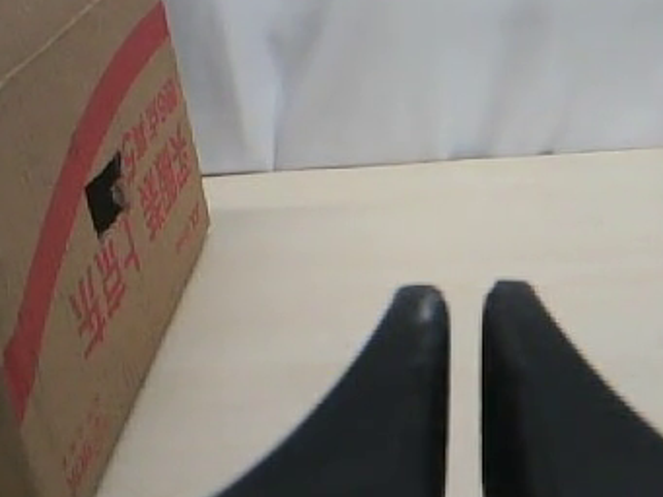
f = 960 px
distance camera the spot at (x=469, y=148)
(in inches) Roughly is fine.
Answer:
28 inches
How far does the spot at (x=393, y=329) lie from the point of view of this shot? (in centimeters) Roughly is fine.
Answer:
10 centimeters
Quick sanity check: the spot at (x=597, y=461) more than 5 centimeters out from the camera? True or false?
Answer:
true
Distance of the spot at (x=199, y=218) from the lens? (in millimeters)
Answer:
598 millimeters
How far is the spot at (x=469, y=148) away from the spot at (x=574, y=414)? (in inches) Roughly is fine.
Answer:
25 inches
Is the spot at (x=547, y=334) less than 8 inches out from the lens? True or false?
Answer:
true
